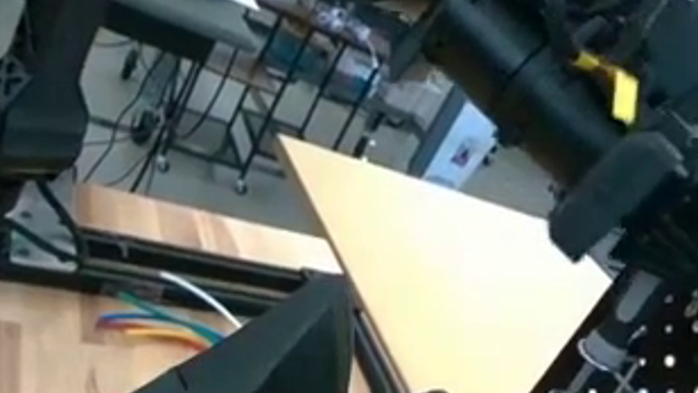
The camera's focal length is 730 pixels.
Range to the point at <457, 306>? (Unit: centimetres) approx. 101.0 centimetres
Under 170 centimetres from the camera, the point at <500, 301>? yes
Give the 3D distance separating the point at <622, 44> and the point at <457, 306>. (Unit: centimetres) approx. 72.7 centimetres
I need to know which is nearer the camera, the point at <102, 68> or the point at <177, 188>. the point at <177, 188>
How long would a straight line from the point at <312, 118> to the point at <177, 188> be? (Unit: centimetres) approx. 80.3 centimetres
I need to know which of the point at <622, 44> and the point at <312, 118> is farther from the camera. the point at <312, 118>
